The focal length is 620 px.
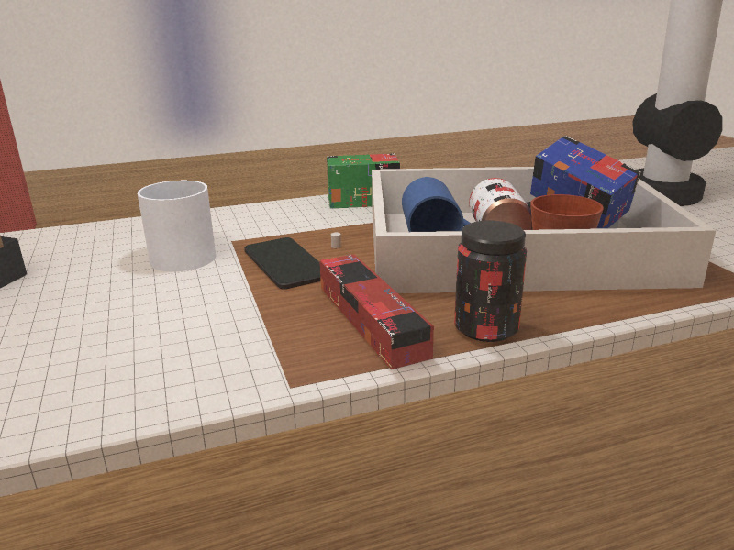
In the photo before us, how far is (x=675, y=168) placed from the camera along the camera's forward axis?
104.0 cm

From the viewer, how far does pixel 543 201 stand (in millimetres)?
826

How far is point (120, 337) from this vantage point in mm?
673

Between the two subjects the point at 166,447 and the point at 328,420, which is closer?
the point at 166,447

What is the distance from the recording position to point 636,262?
29.37 inches

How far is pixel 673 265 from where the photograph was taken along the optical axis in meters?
0.748

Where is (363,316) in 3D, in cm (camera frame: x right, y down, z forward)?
(-0.3, 4.4, 65.1)

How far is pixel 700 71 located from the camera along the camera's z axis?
97.6 centimetres

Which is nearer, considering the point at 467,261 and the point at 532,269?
the point at 467,261

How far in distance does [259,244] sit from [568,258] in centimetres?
42.4

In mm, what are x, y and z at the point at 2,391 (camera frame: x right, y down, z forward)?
(-344, 110, 585)

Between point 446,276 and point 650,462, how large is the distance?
1334 millimetres

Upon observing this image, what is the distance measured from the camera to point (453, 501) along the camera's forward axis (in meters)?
1.628

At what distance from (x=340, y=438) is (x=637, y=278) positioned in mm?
1279

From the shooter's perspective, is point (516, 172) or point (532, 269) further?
point (516, 172)

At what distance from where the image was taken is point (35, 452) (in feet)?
1.662

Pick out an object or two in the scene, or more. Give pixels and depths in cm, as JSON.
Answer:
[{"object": "mug", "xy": [177, 225], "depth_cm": 80.5}, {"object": "box", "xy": [354, 178], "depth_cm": 104.2}, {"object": "jar", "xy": [490, 280], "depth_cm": 61.7}, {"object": "phone", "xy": [284, 262], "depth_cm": 83.1}]

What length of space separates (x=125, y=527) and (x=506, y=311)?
4.402 feet
